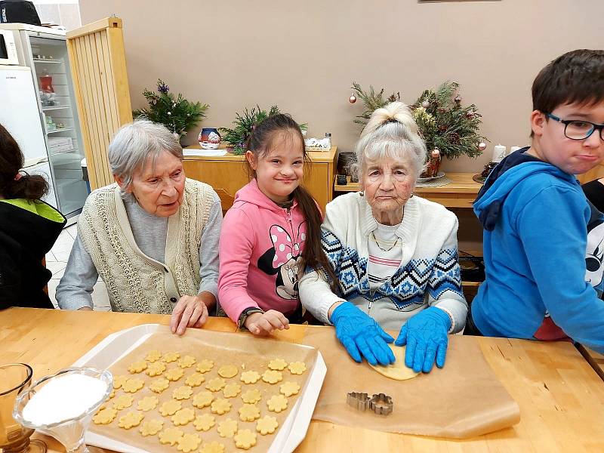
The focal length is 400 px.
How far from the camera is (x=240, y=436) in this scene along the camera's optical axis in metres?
0.76

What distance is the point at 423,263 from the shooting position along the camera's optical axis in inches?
50.3

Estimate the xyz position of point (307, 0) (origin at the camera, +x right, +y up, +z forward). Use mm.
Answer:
(40, 1582, 2801)

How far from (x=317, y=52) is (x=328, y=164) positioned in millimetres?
894

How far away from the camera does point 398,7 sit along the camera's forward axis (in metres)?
2.75

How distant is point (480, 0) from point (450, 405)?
9.11 ft

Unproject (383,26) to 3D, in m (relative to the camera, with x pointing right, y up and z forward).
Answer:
(0.57, 1.40, 2.80)

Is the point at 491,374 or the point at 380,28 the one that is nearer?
the point at 491,374

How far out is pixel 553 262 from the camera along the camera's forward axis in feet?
3.02

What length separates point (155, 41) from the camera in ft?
9.87

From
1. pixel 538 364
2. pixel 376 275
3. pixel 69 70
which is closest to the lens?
pixel 538 364

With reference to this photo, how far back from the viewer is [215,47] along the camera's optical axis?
2.98 m

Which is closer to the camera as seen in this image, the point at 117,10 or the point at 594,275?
the point at 594,275

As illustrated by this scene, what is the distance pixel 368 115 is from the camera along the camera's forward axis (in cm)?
292

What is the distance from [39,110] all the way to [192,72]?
178 centimetres

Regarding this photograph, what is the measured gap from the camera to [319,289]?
1252 millimetres

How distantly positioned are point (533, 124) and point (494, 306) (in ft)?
1.61

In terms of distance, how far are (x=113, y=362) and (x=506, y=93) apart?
2.93 meters

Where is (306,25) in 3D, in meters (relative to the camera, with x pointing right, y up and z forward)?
(0.03, 1.43, 2.86)

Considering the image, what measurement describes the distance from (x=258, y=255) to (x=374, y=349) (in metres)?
0.54

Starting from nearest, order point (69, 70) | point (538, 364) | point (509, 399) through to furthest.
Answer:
1. point (509, 399)
2. point (538, 364)
3. point (69, 70)

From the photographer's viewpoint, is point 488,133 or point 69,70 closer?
point 488,133

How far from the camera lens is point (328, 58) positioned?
114 inches
